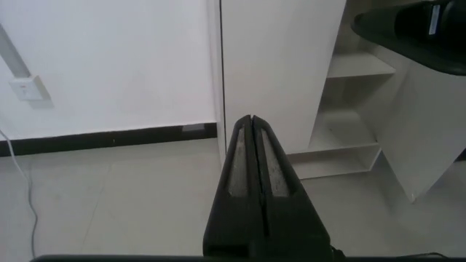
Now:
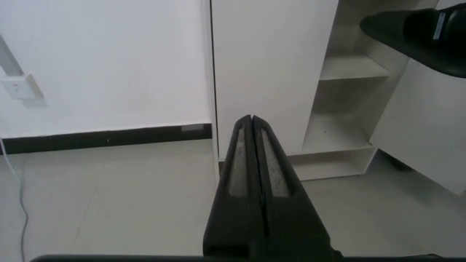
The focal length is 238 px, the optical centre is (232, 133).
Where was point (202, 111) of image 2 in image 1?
[206, 111]
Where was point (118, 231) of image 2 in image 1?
[126, 231]
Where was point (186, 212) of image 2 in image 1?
[193, 210]
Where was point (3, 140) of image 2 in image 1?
[10, 142]
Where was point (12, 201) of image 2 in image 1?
[21, 202]
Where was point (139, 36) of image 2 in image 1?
[145, 36]
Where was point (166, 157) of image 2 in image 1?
[172, 157]
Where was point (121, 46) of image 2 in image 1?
[127, 47]
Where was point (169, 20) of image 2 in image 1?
[174, 20]
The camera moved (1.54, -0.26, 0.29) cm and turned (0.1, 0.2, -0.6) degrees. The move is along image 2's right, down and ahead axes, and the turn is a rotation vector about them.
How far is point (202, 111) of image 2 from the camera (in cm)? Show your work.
In image 1: (206, 111)
Lens distortion: small
Without the rotation = (206, 111) rotated by (-0.1, -0.2, 0.6) degrees = (205, 111)
Parallax in x = 205 - 202 = 3 px, too small to triangulate
Estimated depth ≈ 82.1 cm
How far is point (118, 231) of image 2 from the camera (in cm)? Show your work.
In image 1: (126, 231)
Lens distortion: small
Without the rotation = (126, 231) rotated by (-0.1, -0.2, 0.6) degrees = (124, 231)
Parallax in x = 124 - 118 = 6 px, too small to triangulate
Estimated depth ≈ 62.8 cm
